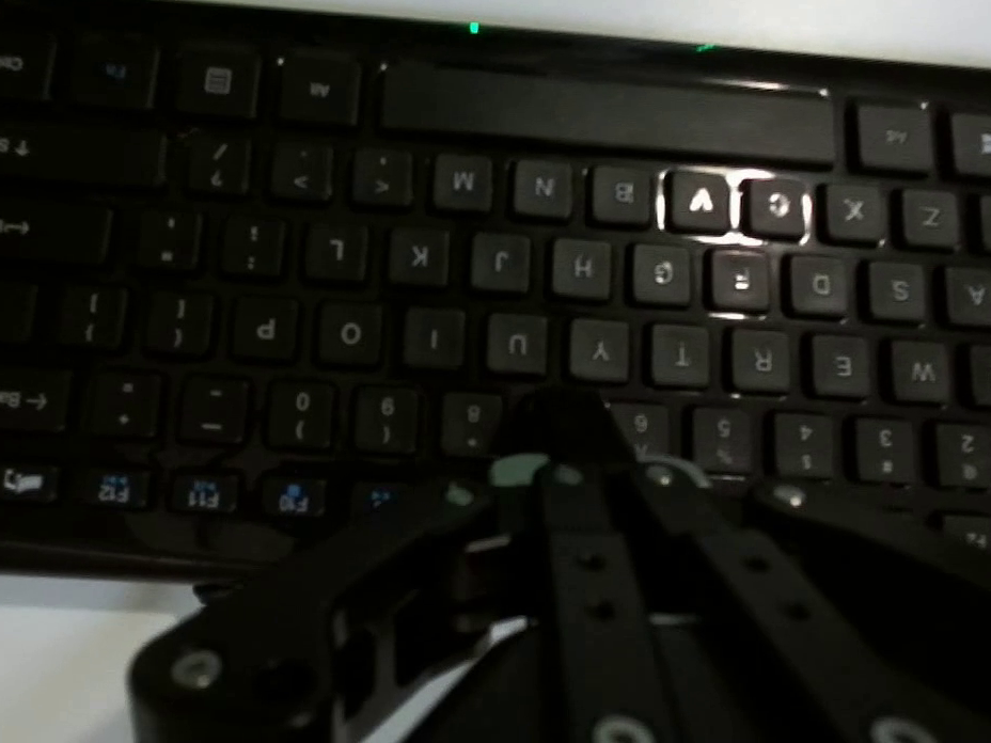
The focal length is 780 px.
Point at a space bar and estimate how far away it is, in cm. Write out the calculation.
Position in the image: (607, 114)
Edges: (383, 95), (831, 133)
Apparent span = sqrt((831 - 383)**2 + (133 - 95)**2) = 450 px
Real span ~ 10.9 cm
Depth = focal length * real span / apparent span = 780 * 10.9 / 450 = 18.9 cm
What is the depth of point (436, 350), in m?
0.18
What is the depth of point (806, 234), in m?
0.19
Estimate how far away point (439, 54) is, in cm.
19.3
